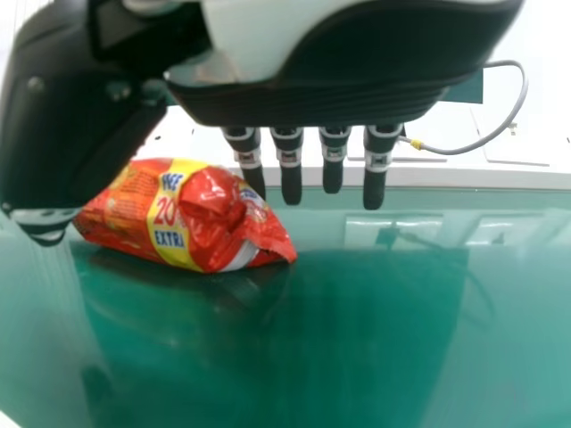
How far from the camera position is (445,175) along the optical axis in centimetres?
25.9

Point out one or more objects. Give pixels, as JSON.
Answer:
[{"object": "packet", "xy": [187, 219]}]
